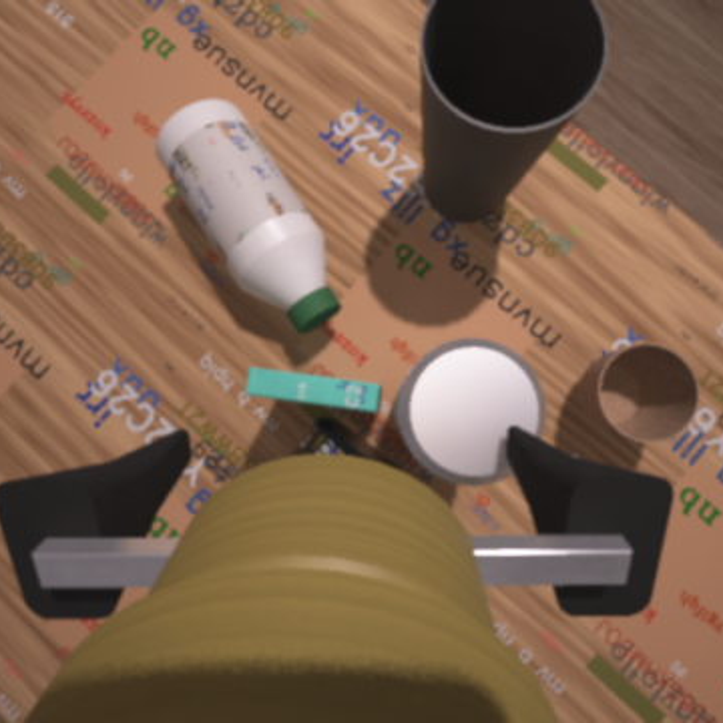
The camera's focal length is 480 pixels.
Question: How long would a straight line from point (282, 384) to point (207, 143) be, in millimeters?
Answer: 145

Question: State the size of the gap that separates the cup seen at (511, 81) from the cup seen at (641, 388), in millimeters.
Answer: 105

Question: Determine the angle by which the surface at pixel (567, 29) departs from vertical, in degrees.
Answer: 4

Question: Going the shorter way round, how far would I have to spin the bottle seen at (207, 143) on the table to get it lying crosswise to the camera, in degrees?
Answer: 57

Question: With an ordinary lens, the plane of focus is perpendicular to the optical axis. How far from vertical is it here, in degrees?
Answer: 84

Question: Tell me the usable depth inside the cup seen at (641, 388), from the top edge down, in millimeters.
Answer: 44

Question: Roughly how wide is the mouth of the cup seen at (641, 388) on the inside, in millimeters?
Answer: 50

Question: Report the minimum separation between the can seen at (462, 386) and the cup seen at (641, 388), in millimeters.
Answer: 54

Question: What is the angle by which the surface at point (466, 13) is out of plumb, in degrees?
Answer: 5

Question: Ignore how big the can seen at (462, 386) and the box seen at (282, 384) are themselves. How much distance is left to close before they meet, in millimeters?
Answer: 9

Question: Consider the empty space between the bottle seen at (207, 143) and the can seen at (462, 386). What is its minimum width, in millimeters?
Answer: 56

